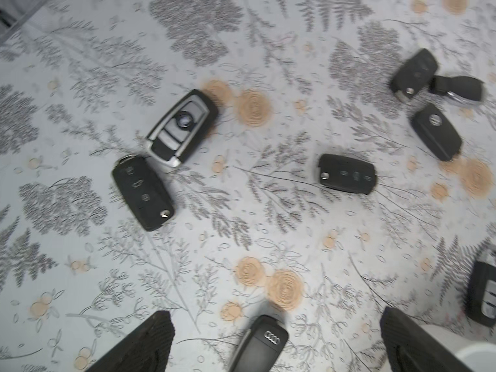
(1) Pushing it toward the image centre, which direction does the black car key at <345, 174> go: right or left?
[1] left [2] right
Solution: [1]
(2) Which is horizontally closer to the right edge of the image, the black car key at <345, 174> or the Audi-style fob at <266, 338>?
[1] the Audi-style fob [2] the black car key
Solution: [2]
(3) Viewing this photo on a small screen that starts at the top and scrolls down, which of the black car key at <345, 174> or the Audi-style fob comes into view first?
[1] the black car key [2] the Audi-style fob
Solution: [1]
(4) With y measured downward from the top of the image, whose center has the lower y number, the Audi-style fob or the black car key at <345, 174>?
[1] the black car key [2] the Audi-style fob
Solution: [1]
